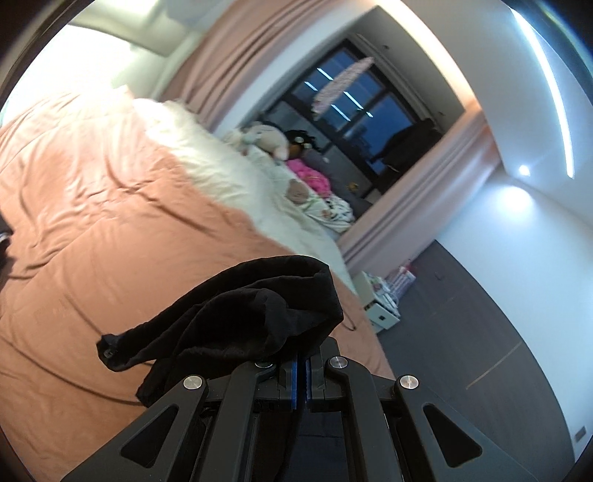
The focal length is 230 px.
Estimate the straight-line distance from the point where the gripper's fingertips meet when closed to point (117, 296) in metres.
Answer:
0.414

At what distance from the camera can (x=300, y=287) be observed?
93 mm

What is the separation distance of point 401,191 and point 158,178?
5.101 ft

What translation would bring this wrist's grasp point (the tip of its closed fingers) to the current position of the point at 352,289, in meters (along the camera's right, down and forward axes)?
(0.329, 0.168, 1.216)

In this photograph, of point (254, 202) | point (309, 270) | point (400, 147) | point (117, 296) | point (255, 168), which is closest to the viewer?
point (309, 270)

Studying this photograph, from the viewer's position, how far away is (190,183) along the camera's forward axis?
789 millimetres

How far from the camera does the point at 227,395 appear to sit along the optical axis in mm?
60

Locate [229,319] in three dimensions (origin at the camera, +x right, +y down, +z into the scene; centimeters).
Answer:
(-3.0, 2.8, 9.5)

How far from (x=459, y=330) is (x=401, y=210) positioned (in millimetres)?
1030

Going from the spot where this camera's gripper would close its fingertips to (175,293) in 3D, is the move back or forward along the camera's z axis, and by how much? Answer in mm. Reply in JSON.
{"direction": "forward", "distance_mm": 330}

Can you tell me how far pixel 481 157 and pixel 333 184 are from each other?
139.7 centimetres

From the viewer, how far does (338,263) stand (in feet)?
4.723

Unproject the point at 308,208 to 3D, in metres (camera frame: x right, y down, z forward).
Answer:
(0.076, -0.350, 1.657)

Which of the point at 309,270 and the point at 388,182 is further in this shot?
the point at 388,182

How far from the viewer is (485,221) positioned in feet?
5.005

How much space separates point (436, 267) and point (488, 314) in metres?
0.680

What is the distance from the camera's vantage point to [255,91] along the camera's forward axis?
1169 millimetres

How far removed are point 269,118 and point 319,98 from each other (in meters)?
0.707

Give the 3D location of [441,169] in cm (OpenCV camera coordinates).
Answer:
(113.0, -67.6, 143.9)

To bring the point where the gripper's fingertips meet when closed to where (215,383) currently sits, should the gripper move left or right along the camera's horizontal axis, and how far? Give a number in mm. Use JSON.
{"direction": "left", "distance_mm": 29}

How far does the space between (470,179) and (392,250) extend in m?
0.998

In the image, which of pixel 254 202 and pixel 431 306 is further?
pixel 431 306

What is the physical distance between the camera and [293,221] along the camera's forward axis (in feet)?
4.447

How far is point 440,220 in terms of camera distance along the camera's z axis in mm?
1704

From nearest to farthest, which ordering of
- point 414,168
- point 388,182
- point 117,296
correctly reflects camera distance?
point 117,296
point 414,168
point 388,182

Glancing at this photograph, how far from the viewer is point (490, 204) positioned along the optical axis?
152.8cm

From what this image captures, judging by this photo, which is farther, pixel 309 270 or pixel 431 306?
pixel 431 306
